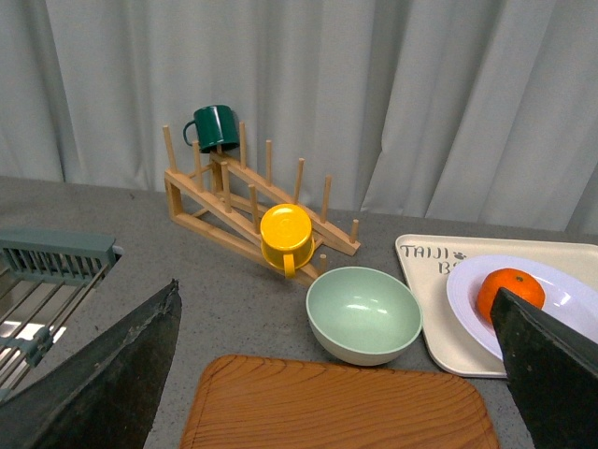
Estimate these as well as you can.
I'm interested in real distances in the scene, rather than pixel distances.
- direct distance the spot at (x=242, y=254)–the spot at (x=71, y=187): 16.6 inches
- proximity winner the spot at (x=67, y=233) vs the spot at (x=71, y=187): the spot at (x=67, y=233)
- the spot at (x=67, y=233) ↔ the spot at (x=309, y=232) distance: 16.4 inches
